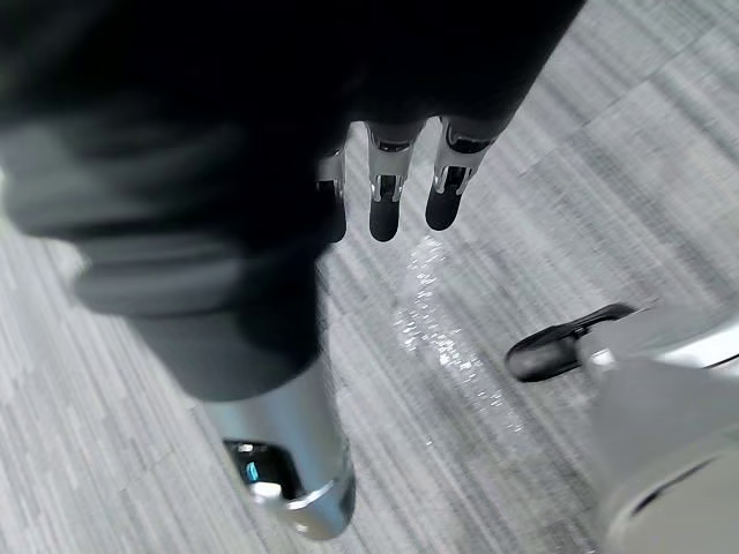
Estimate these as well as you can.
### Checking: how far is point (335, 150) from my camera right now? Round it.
approximately 7 centimeters

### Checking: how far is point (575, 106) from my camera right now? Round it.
approximately 57 centimeters

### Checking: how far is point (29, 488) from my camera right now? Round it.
approximately 97 centimeters

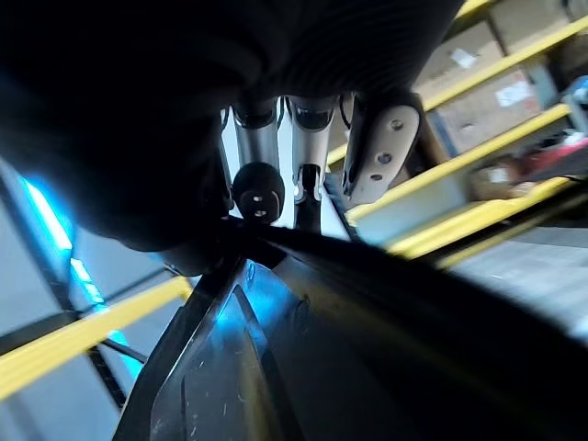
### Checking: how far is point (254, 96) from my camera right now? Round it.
approximately 6 centimeters

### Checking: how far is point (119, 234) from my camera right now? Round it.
approximately 8 centimeters

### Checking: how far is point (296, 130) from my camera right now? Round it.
approximately 11 centimeters

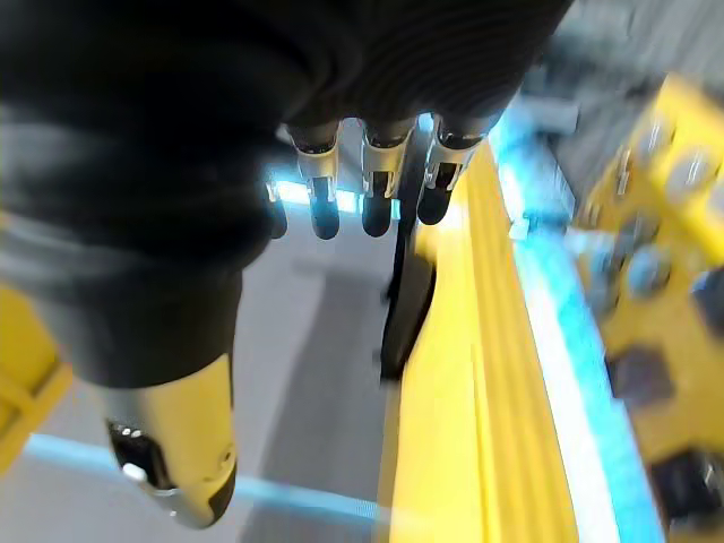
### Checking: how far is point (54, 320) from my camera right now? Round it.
approximately 6 centimeters

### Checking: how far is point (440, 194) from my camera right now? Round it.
approximately 13 centimeters

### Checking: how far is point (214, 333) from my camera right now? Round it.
approximately 8 centimeters

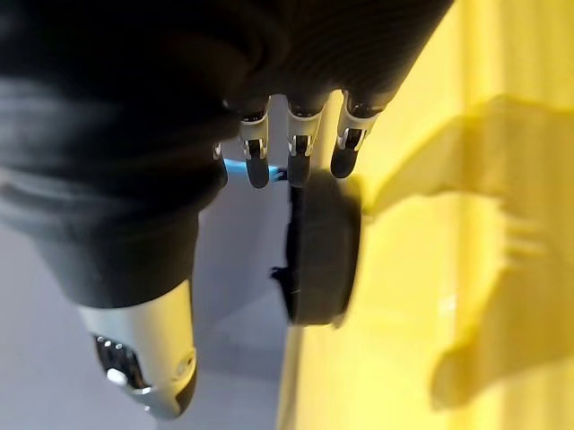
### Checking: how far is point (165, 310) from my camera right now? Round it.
approximately 8 centimeters

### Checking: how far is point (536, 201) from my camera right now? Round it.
approximately 12 centimeters

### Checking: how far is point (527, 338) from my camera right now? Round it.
approximately 11 centimeters

